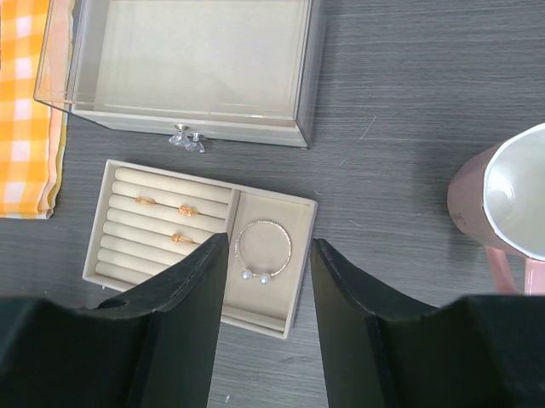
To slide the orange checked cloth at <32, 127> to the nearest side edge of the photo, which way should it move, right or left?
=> left
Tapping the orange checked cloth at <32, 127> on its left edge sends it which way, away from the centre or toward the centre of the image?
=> toward the centre
